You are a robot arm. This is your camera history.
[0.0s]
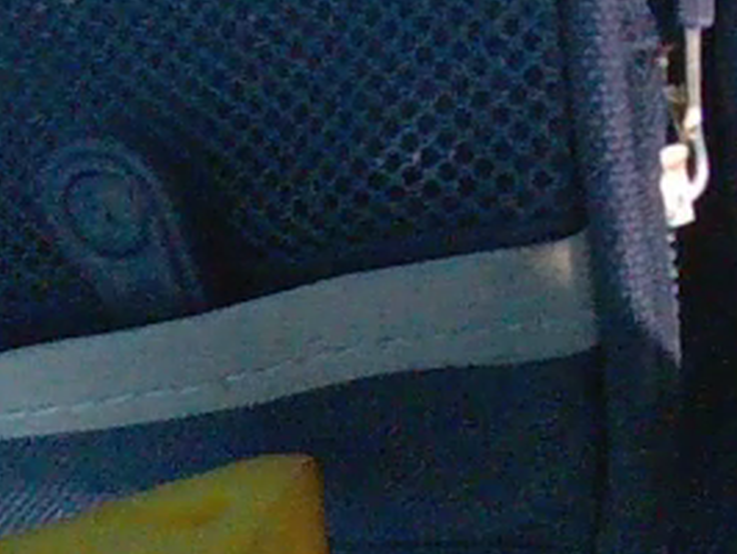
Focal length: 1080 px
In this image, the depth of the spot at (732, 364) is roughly 0.09 m.
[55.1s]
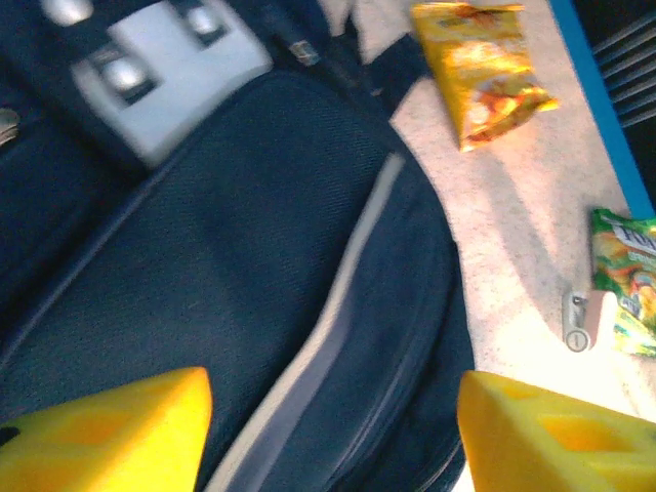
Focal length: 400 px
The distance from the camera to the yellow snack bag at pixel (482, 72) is 0.39 m.
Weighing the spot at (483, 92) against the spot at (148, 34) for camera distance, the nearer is the spot at (148, 34).
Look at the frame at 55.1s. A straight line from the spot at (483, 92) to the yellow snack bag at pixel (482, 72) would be 0.02 m long.
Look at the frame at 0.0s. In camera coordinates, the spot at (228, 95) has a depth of 0.09 m.
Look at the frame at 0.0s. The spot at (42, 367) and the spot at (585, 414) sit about 0.05 m from each other.
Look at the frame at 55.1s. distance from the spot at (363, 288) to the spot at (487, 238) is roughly 0.21 m
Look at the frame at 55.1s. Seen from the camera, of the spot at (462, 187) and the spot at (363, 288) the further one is the spot at (462, 187).
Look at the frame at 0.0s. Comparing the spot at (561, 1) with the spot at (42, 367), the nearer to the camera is the spot at (561, 1).
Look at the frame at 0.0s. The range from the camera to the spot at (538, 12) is 0.08 m.
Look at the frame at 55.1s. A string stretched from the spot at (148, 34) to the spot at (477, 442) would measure 0.23 m.
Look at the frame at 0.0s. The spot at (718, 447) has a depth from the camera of 0.10 m.
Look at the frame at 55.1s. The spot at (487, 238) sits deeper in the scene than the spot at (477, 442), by 0.30 m.
